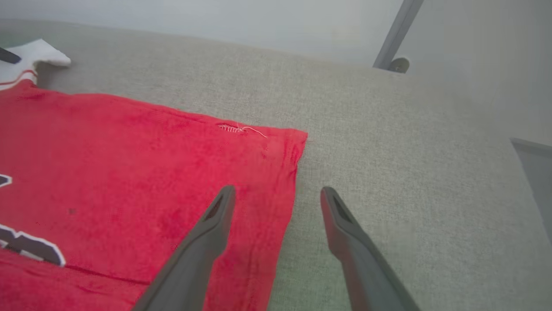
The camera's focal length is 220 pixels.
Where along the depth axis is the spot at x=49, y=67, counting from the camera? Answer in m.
0.239 meters
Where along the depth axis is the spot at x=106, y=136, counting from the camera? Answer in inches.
7.6 inches
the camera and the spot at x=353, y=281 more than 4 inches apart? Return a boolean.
false
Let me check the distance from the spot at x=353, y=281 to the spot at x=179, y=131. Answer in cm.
18.5 centimeters
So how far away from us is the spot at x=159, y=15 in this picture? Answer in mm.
428 millimeters
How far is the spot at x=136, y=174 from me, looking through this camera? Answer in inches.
6.9 inches
